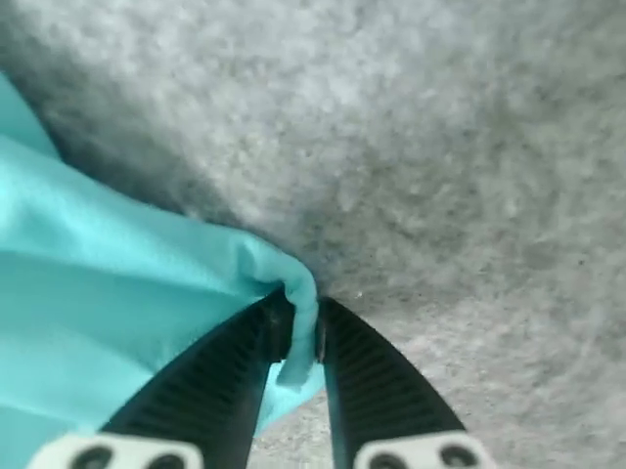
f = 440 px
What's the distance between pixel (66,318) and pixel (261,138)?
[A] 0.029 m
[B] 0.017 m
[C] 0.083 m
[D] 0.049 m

[C] 0.083 m

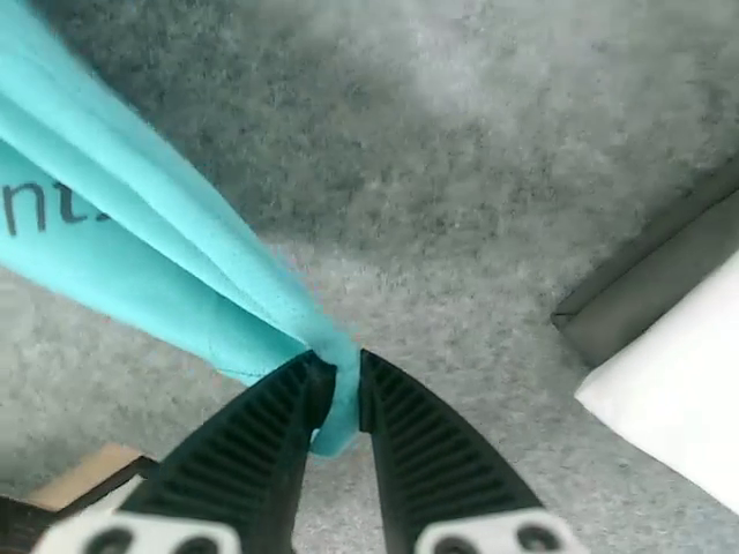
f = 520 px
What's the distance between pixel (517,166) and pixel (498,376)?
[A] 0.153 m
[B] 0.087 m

[B] 0.087 m

